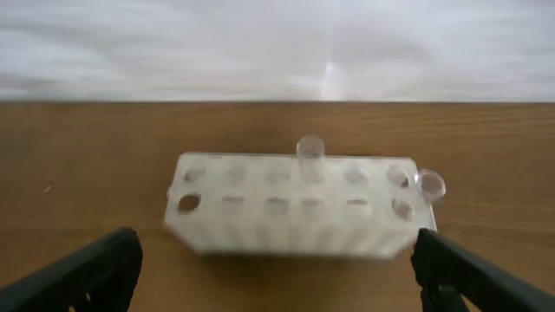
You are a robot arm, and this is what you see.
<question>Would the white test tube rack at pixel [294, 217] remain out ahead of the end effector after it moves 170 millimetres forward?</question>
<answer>No</answer>
